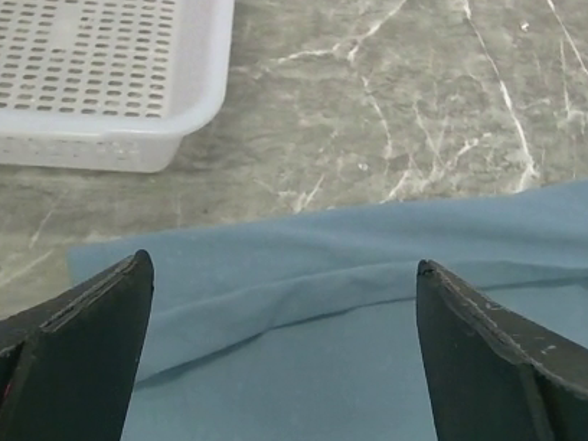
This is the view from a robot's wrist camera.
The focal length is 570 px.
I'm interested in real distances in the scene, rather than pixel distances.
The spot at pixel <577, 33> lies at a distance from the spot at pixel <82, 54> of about 471 mm.
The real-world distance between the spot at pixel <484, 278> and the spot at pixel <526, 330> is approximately 329 mm.
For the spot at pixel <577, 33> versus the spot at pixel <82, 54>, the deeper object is the spot at pixel <577, 33>.
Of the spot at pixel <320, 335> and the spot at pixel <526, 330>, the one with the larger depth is the spot at pixel <320, 335>.
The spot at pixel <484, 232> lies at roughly 422 mm from the camera.
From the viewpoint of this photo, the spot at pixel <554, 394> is 67 mm away.
